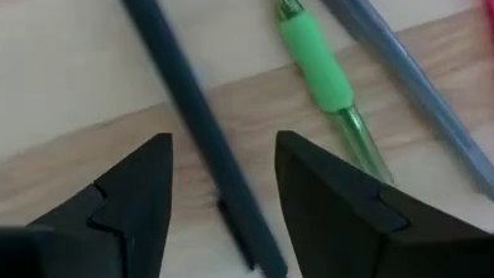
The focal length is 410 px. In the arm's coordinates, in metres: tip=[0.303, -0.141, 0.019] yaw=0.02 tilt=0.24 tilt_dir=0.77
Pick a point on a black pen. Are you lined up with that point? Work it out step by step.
Black pen: pixel (181, 96)
Going straight down, the gripper lands at: (205, 123)
Offset right in the image ≈ -0.008 m
Offset up in the image ≈ 0.009 m
Image right, in the arm's axes = (cos(yaw), sin(yaw)) = (cos(0.02), sin(0.02)) = (1.000, 0.020)
Image up, in the arm's axes = (-sin(yaw), cos(yaw)) = (-0.020, 1.000)
Move = offset right · image right + offset up · image up = -0.008 · (1.000, 0.020) + 0.009 · (-0.020, 1.000) = (-0.008, 0.009) m
Goal = tip + move = (0.303, -0.141) + (-0.008, 0.009) = (0.295, -0.132) m
Length of the move = √((-0.008)² + 0.009²) = 0.012 m
Lined up (within 0.02 m)? 0.012 < 0.02, so yes
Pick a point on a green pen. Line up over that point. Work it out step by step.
Green pen: pixel (321, 71)
Going straight down, the gripper lands at: (205, 123)
Offset right in the image ≈ 0.037 m
Offset up in the image ≈ 0.017 m
Image right, in the arm's axes = (cos(yaw), sin(yaw)) = (cos(0.02), sin(0.02)) = (1.000, 0.020)
Image up, in the arm's axes = (-sin(yaw), cos(yaw)) = (-0.020, 1.000)
Move = offset right · image right + offset up · image up = 0.037 · (1.000, 0.020) + 0.017 · (-0.020, 1.000) = (0.037, 0.018) m
Goal = tip + move = (0.303, -0.141) + (0.037, 0.018) = (0.340, -0.123) m
Length of the move = √(0.037² + 0.018²) = 0.041 m
Lined up already (within 0.02 m)? 0.041 ≥ 0.02, so no
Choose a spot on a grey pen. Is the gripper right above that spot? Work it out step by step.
Grey pen: pixel (370, 33)
Going straight down, the gripper lands at: (205, 123)
Offset right in the image ≈ 0.058 m
Offset up in the image ≈ 0.029 m
Image right, in the arm's axes = (cos(yaw), sin(yaw)) = (cos(0.02), sin(0.02)) = (1.000, 0.020)
Image up, in the arm's axes = (-sin(yaw), cos(yaw)) = (-0.020, 1.000)
Move = offset right · image right + offset up · image up = 0.058 · (1.000, 0.020) + 0.029 · (-0.020, 1.000) = (0.057, 0.030) m
Goal = tip + move = (0.303, -0.141) + (0.057, 0.030) = (0.360, -0.111) m
Length of the move = √(0.057² + 0.030²) = 0.064 m
Lined up (within 0.02 m)? 0.064 ≥ 0.02, so no
